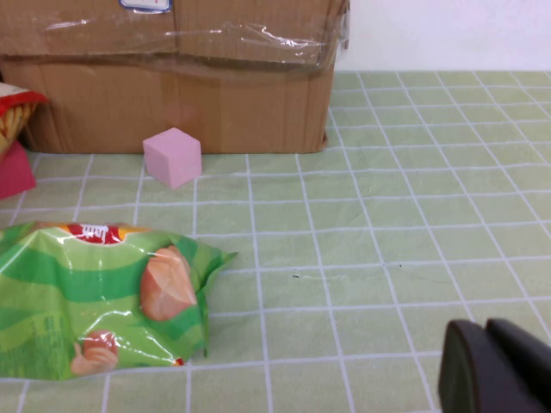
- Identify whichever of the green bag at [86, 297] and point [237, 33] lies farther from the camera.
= point [237, 33]
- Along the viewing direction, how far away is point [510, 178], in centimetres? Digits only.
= 50.1
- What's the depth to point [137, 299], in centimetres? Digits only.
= 30.3
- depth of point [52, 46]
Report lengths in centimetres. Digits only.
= 41.9
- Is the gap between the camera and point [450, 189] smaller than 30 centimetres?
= no
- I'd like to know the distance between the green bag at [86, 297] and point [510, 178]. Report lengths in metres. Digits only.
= 0.398
